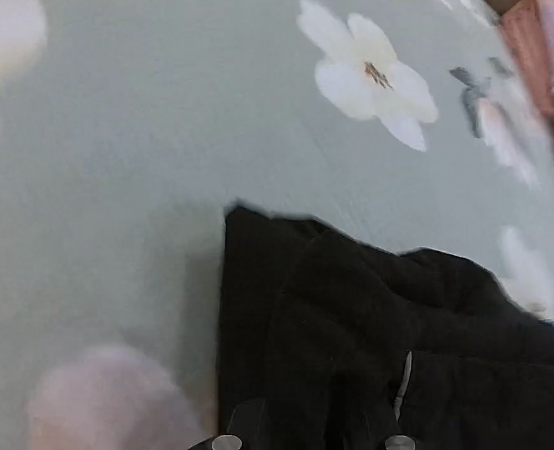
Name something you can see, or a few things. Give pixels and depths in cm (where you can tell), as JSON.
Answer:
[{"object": "green floral bedsheet", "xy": [137, 119], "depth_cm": 18.9}, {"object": "black garment", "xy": [427, 340]}]

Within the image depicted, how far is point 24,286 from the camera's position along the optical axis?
13.3 cm

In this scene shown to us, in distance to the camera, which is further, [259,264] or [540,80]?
[540,80]

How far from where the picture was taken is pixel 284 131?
24.5cm

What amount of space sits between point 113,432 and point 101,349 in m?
0.034

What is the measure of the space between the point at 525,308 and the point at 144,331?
40.7cm

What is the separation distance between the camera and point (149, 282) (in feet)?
0.541

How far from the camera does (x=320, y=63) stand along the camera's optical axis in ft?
0.985

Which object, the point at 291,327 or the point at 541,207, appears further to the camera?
the point at 541,207

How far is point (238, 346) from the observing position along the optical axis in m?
0.148

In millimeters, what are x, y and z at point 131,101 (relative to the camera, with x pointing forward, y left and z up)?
(190, 77, 66)

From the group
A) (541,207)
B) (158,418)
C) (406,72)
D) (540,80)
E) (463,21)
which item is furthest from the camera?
(540,80)

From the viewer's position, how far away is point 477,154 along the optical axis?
43.9cm

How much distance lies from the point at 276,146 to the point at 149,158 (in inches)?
3.20

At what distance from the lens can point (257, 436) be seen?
0.081 m

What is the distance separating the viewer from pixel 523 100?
0.771 m

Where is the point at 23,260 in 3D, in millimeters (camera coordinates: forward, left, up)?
(136, 105, -11)

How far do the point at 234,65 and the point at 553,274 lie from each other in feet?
1.707
